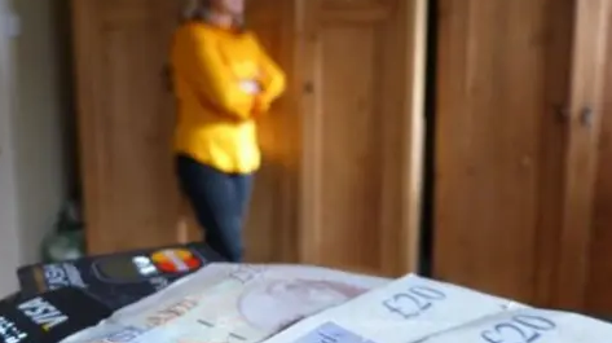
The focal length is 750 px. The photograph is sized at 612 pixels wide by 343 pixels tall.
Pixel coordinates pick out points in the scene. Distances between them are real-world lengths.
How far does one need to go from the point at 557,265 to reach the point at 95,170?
167cm

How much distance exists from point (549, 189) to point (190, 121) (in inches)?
45.7

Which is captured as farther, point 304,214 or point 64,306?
point 304,214

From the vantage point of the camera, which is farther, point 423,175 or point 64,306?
point 423,175

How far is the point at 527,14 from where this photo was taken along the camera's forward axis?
2.32 metres

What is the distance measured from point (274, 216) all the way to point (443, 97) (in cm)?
70

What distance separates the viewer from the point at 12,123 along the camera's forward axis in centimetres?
265

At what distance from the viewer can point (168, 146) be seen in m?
2.72

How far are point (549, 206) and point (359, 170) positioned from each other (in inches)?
24.4

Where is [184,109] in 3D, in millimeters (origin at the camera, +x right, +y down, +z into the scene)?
(-390, -199, 2394)

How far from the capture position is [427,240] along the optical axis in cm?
266

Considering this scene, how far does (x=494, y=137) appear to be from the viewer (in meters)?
2.42

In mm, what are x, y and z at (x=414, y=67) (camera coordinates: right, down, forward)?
(342, -326, 2354)

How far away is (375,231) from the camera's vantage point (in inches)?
99.5

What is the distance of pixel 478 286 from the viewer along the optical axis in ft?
8.34

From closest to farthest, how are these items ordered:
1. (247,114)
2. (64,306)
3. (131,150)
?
1. (64,306)
2. (247,114)
3. (131,150)

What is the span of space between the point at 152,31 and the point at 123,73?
0.63 feet

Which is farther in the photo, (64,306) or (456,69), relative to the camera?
(456,69)

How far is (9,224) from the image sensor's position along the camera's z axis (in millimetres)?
2685

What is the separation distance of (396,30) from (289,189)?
2.11ft

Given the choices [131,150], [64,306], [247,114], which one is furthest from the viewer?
[131,150]

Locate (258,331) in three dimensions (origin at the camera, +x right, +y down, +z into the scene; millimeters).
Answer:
(-47, 159, 746)

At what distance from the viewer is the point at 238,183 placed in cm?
243
